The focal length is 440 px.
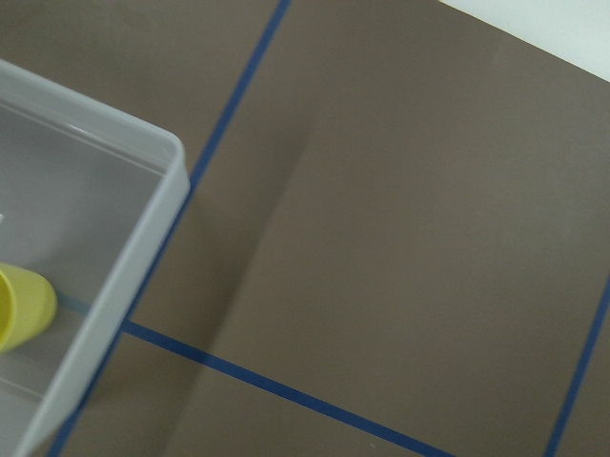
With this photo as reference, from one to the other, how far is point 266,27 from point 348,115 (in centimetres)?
11.2

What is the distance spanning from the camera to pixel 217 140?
39.6 cm

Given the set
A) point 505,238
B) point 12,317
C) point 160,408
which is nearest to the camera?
point 12,317

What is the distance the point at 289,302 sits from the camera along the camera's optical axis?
0.388 m

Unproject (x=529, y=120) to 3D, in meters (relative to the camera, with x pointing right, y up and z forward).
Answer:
(0.218, 0.108, 0.430)

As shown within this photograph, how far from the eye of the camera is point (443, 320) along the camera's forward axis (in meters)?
0.401

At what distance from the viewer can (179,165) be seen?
0.297m

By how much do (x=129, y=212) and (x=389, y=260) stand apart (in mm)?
232

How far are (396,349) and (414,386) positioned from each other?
3.5 centimetres

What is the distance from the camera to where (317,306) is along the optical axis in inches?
15.37

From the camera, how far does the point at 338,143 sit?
408 millimetres

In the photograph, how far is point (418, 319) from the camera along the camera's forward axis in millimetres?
398

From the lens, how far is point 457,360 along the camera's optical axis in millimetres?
398

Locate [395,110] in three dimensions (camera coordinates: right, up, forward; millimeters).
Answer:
(84, 113, 417)

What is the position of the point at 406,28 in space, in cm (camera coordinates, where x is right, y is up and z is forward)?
(9.7, 19.6, 42.7)

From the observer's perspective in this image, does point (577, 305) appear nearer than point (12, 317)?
No

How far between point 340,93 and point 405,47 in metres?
0.080

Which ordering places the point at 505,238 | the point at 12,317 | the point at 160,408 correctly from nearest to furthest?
the point at 12,317
the point at 160,408
the point at 505,238

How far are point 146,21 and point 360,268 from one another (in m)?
0.297

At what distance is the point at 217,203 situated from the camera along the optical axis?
390mm

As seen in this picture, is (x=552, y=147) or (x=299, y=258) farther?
(x=552, y=147)

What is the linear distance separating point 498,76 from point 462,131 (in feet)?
0.228

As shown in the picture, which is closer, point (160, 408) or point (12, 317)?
point (12, 317)
